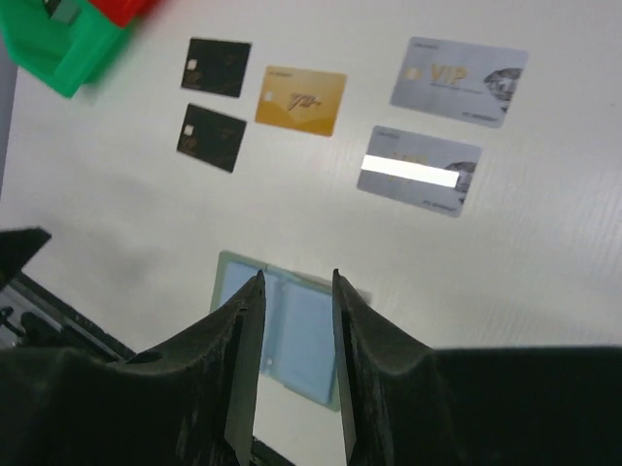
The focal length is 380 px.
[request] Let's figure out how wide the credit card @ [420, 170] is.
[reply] Roughly 53 mm
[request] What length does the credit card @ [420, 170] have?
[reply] Roughly 85 mm
